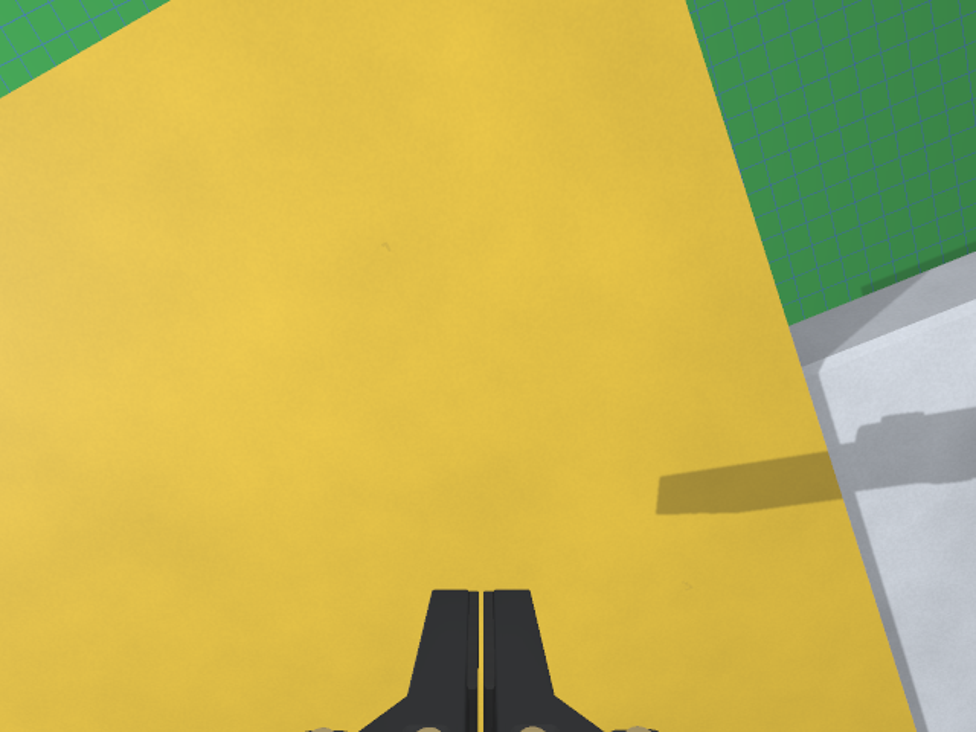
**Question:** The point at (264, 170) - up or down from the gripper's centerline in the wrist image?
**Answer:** up

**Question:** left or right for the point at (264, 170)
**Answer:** left

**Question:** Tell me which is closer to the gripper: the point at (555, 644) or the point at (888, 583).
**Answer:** the point at (555, 644)

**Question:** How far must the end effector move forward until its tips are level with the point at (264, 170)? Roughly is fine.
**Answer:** 0.03 metres

